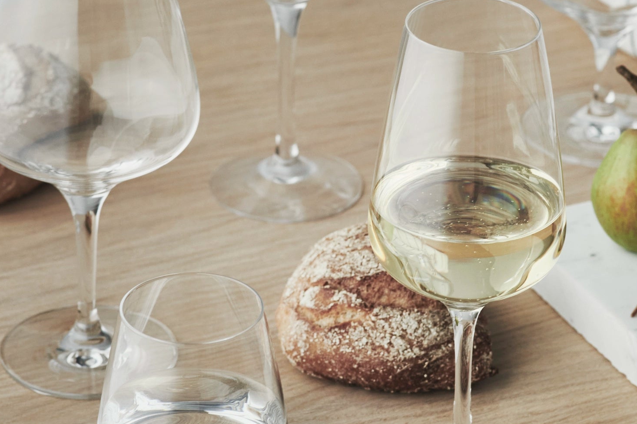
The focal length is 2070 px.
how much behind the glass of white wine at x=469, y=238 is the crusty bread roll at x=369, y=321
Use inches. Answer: 4.9 inches
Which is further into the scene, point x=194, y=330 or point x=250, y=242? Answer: point x=250, y=242
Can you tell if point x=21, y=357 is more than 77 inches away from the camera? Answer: no
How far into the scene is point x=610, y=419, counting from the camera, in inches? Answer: 36.7 inches
